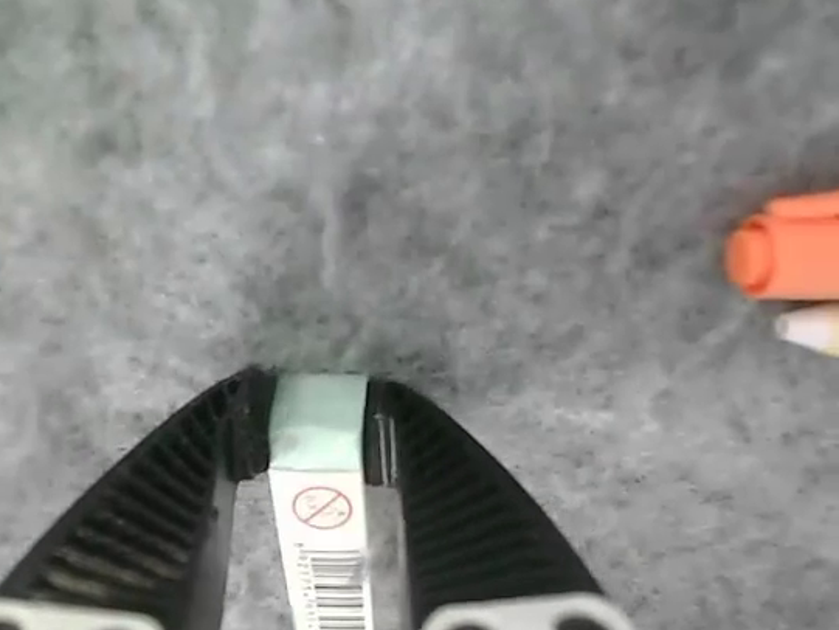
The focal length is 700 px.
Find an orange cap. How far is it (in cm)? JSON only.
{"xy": [783, 250], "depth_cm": 9.3}
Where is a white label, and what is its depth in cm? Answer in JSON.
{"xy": [323, 546], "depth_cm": 12.3}
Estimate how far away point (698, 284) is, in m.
0.106
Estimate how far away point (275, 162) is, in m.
0.097
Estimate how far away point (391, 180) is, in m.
0.098
